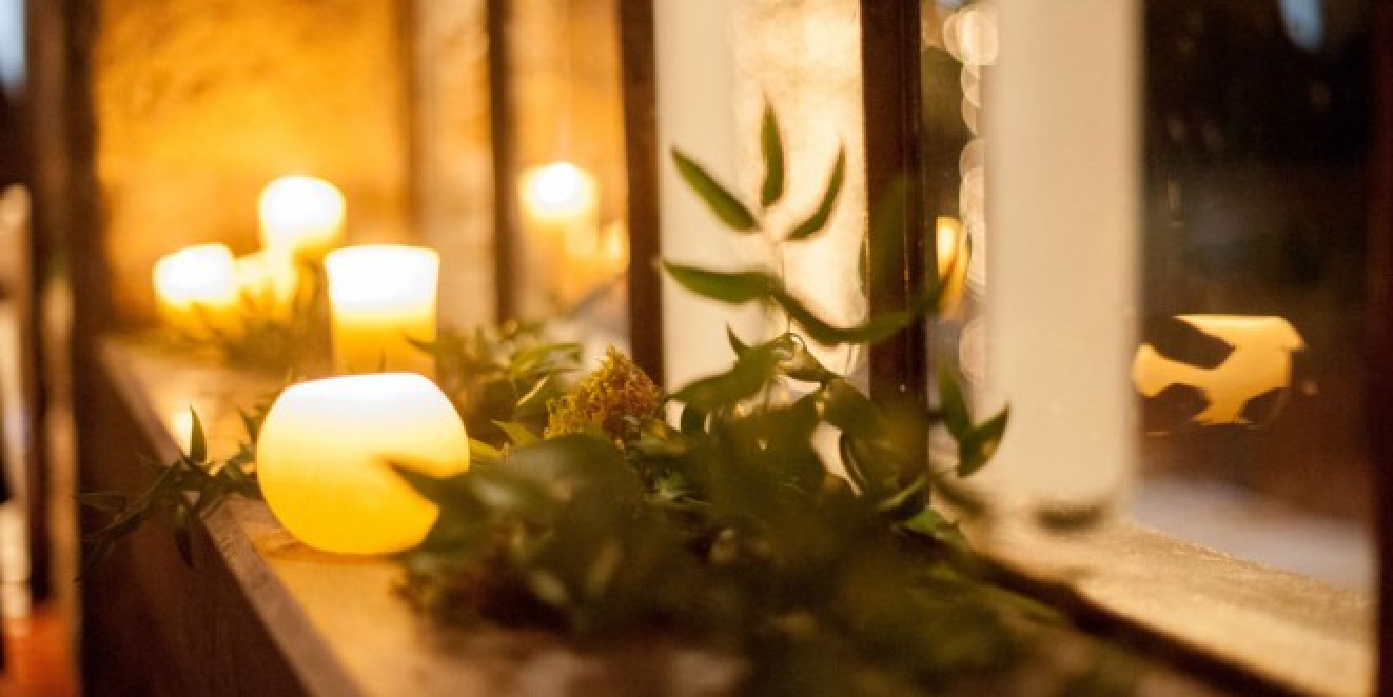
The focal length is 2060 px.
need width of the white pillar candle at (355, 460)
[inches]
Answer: My estimate is 3.8 inches.
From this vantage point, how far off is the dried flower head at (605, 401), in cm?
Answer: It's roughly 97.9 centimeters from the lens.
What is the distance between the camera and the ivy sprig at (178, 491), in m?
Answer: Around 1.010 meters.
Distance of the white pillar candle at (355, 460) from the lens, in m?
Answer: Depth: 0.940 meters.
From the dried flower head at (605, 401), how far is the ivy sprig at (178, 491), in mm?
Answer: Approximately 218 millimeters.
